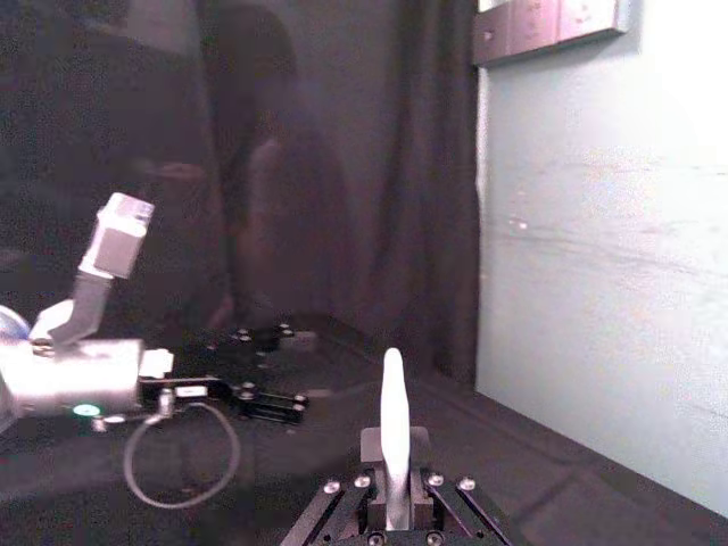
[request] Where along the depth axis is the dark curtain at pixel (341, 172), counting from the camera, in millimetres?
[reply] 850 mm
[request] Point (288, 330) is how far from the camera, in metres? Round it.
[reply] 0.44 m
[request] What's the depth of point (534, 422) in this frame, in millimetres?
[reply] 502 mm
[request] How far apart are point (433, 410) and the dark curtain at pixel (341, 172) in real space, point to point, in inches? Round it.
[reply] 19 in
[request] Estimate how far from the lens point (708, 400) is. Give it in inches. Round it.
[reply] 25 in
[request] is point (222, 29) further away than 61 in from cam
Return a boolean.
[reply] false
